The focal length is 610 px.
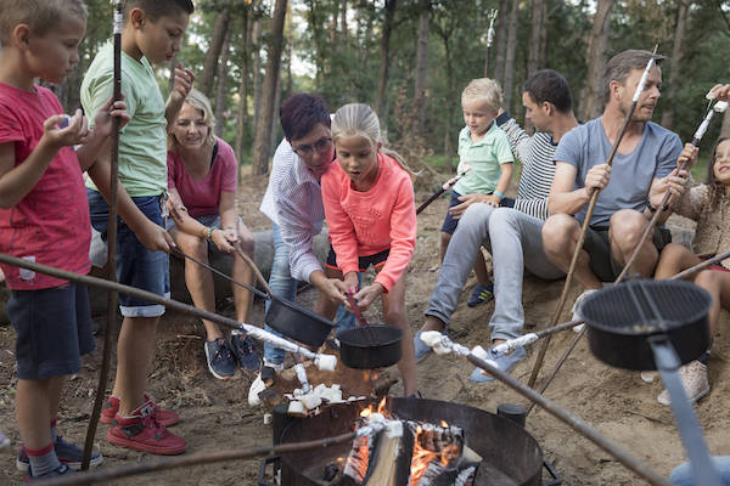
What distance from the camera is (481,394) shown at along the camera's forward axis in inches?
137

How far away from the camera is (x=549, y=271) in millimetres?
4102

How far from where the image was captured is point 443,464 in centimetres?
229

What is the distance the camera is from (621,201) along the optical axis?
11.7ft

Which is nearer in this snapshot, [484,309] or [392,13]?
[484,309]

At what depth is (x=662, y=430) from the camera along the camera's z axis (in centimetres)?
290

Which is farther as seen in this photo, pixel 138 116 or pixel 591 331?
pixel 138 116

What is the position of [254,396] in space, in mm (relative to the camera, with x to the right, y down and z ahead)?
(-611, 854, 3396)

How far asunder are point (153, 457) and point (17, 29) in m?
1.94

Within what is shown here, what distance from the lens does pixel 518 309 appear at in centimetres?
354

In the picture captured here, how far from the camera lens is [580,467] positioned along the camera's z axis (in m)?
2.72

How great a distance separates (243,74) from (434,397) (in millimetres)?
9274

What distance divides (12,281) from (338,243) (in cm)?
156

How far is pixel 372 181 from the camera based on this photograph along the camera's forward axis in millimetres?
3127

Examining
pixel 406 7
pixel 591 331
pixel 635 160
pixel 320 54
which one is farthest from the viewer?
pixel 320 54

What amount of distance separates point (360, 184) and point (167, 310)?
1.99 m

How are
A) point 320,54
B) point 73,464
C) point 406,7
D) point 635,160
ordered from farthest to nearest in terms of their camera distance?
point 320,54
point 406,7
point 635,160
point 73,464

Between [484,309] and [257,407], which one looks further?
[484,309]

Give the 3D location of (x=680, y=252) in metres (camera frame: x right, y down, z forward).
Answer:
(1.66, 0.05, 3.21)

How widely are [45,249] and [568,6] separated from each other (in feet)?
65.5

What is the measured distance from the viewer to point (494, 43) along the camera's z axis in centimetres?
1698

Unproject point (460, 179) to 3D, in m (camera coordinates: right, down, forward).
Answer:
(0.75, -0.50, 4.82)

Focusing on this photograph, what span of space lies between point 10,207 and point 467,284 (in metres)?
3.43
